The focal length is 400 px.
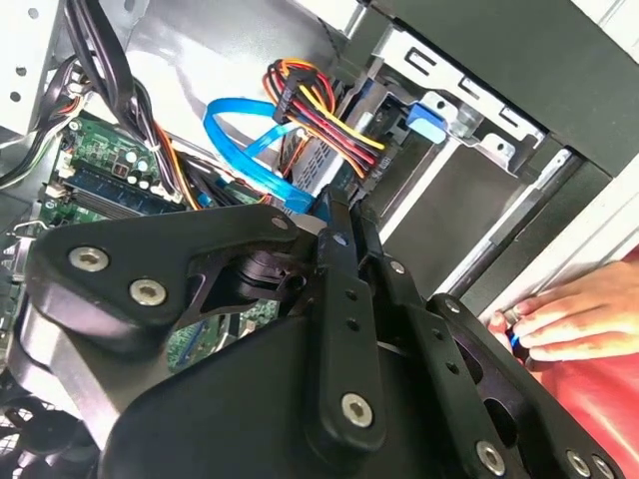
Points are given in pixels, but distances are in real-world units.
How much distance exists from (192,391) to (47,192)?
29.9cm

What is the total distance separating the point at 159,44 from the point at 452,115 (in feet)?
0.734

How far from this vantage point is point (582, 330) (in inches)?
15.59

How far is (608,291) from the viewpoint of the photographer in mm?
409

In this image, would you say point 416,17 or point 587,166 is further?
point 587,166

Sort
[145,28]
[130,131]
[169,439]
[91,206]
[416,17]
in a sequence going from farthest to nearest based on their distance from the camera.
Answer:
1. [91,206]
2. [145,28]
3. [130,131]
4. [416,17]
5. [169,439]

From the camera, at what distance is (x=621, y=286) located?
0.411 meters

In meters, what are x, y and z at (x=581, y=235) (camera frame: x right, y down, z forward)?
(0.278, -0.002, 0.414)

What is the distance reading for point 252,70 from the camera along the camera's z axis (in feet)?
0.975

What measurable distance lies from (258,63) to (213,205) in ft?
0.366

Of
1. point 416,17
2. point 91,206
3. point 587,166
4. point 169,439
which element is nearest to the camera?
point 169,439

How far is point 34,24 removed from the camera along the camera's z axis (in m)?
0.131

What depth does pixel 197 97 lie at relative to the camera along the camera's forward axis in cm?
30.4

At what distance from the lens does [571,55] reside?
144mm

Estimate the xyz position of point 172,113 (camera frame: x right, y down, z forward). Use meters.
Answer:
(-0.114, -0.096, 0.308)

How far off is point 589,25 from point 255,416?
16.8 cm

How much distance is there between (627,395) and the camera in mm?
527

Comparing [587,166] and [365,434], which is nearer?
[365,434]

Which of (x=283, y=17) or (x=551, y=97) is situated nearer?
(x=551, y=97)

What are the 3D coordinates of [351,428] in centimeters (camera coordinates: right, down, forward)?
(0.5, 2.9, 6.0)

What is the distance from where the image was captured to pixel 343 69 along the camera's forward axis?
143 mm

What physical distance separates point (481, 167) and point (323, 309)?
7.56 inches

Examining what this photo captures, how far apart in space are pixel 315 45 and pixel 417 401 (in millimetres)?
278
